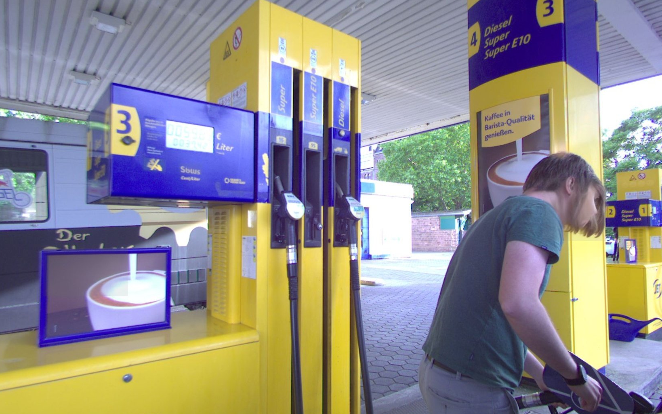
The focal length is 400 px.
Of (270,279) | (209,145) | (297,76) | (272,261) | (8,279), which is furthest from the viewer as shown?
(272,261)

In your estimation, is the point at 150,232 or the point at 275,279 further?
the point at 275,279

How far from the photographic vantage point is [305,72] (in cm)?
154

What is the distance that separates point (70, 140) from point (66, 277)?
1.51 m

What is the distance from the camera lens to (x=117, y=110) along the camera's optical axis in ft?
4.33

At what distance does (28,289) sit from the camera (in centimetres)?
426

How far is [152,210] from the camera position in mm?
4926

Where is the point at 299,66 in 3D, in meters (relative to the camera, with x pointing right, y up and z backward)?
(-0.11, 0.48, -1.44)

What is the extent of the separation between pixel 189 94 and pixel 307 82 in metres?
0.46

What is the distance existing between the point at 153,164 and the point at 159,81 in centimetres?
23

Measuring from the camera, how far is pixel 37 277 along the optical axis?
4.26m

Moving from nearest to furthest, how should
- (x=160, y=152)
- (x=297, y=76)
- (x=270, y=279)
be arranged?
(x=160, y=152)
(x=297, y=76)
(x=270, y=279)

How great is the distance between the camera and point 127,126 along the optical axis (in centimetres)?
136

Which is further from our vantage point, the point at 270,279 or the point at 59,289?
the point at 270,279

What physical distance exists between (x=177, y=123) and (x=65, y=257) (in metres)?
4.06

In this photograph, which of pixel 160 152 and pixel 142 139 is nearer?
pixel 160 152

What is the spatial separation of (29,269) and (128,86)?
3.98 m

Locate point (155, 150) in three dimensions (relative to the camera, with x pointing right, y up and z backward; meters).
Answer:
(-0.53, 0.16, -1.23)

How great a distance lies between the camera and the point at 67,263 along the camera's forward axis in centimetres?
448

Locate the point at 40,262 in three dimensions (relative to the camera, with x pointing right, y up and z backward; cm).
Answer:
(-311, -57, -432)

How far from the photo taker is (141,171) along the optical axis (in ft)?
3.99

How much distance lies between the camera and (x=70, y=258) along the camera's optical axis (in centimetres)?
448

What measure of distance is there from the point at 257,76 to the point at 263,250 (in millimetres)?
20669
